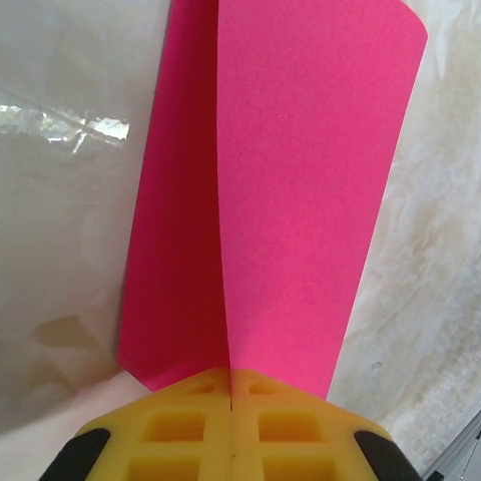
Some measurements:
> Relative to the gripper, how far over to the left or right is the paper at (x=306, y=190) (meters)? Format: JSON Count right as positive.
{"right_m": 0.021}
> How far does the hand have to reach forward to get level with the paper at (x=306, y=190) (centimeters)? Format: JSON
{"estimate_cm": 4.0}
